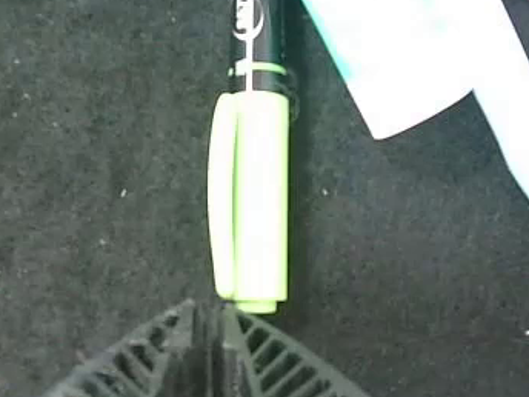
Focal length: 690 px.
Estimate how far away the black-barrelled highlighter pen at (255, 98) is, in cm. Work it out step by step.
Real size ≈ 1.5 cm
Edge pixels: (217, 97), (292, 99)
Size in pixels = √((292 − 217)² + (99 − 97)²) = 75 px
Distance from the camera = focal length × real size / size in pixels = 690 × 1.5 / 75 = 13.8 cm
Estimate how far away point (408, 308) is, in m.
0.137
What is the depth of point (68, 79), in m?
0.145
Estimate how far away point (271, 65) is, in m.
0.134
